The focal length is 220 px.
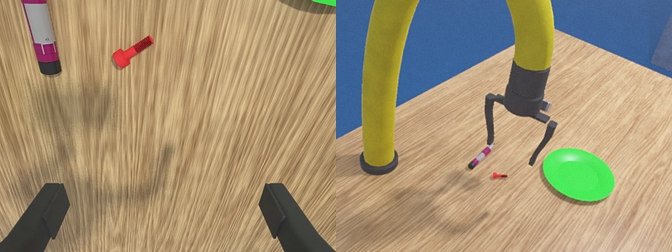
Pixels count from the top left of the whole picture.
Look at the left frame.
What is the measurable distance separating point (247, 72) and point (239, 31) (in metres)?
0.038

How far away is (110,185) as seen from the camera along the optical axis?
0.961ft

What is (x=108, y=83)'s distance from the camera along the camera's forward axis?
0.707ft

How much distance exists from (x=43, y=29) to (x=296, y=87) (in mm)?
234

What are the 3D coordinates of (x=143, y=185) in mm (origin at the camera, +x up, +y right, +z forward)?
(-79, -33, 293)

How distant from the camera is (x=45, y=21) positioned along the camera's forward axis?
0.568 feet

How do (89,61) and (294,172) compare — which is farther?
(294,172)

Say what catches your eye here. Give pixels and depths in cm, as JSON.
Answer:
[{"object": "marker", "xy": [42, 35], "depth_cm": 17.6}, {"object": "bolt", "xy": [134, 49], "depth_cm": 18.7}]

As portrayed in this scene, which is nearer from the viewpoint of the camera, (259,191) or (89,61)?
(89,61)

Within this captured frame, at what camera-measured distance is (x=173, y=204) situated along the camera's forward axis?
0.315 metres

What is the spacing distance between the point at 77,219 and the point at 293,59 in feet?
1.142

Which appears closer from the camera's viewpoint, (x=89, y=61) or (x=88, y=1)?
(x=88, y=1)

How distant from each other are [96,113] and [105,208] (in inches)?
6.24

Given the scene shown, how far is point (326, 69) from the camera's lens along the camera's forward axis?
0.687 feet

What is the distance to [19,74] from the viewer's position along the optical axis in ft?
0.690

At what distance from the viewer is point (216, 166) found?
0.276 m

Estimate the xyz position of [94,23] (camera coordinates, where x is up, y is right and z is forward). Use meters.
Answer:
(0.087, -0.062, 0.186)

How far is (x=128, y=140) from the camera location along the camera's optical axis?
25.2cm
